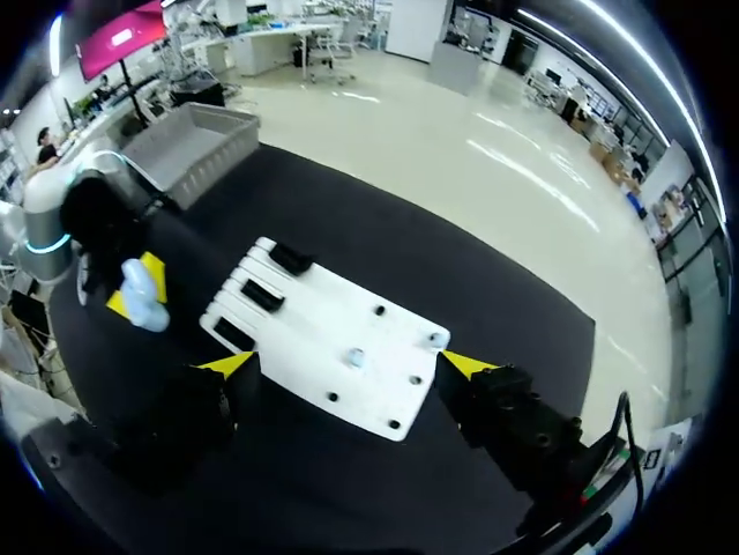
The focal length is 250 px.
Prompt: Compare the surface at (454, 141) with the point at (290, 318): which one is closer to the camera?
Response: The point at (290, 318)

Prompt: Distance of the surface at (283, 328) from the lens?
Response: 28.4 cm

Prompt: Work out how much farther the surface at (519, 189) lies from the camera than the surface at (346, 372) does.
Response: 141.7 cm

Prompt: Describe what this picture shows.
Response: A fisheye view of a black-covered table holding a white board with holes and black pieces, with yellow-tipped black grippers in front and a bright, open office or lab behind.

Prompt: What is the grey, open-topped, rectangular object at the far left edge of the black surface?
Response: A plastic bin

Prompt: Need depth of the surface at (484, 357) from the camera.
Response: 29.3 cm

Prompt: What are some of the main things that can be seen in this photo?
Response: White board, grey bin, black table, robot grippers, office furniture

